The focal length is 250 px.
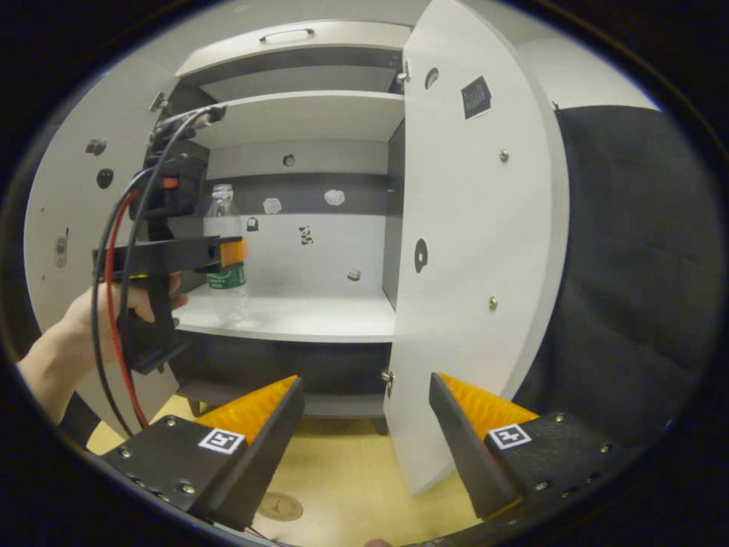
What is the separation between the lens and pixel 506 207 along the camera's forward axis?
12.4cm

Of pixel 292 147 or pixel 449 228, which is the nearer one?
pixel 449 228

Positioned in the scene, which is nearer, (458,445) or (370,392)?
(458,445)

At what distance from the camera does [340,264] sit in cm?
62.1

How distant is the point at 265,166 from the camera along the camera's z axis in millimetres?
543

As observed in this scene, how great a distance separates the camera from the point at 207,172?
0.514 meters

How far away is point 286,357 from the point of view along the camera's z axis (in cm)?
60.5

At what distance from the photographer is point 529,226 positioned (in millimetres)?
105

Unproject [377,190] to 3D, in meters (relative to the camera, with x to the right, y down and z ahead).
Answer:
(0.033, -0.245, 0.597)

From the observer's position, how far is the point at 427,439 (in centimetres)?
21.7

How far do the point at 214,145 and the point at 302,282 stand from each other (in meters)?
0.509

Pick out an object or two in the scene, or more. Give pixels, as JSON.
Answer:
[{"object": "round coaster", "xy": [279, 504]}]

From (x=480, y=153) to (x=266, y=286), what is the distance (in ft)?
1.936

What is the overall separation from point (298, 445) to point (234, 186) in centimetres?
76.6

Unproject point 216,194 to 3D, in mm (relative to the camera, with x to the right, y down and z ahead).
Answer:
(-209, -127, 280)

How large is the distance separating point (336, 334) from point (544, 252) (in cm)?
31.1

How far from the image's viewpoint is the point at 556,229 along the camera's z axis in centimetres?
8.8

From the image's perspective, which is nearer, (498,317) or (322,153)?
(498,317)
